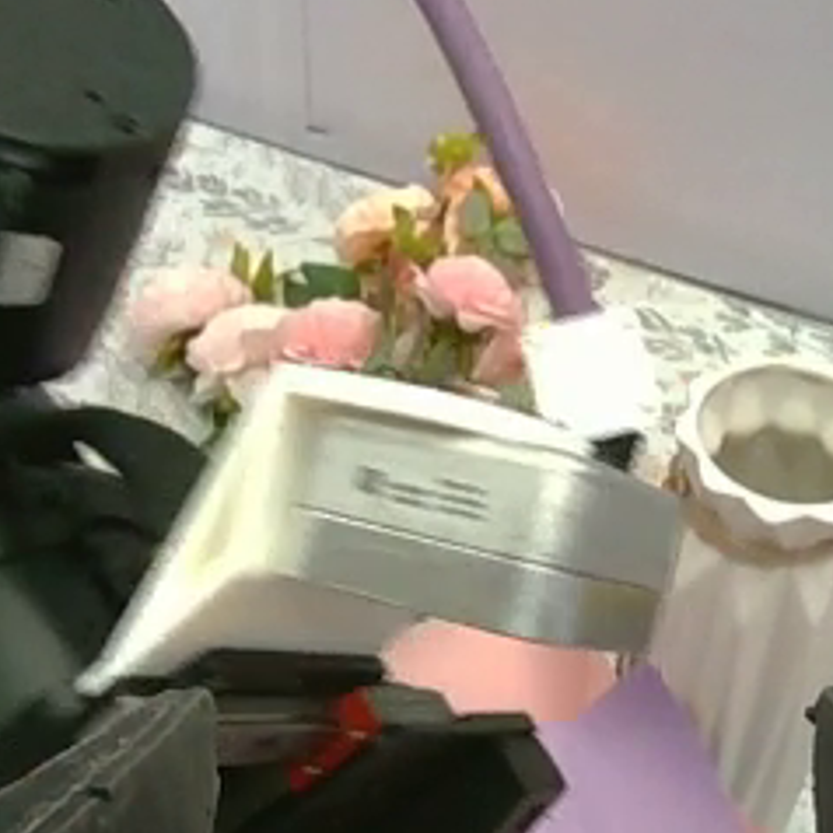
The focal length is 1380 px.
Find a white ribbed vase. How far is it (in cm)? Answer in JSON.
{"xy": [778, 561], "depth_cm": 42.0}
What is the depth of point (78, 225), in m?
0.191
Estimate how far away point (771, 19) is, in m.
0.713
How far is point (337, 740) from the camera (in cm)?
21.7
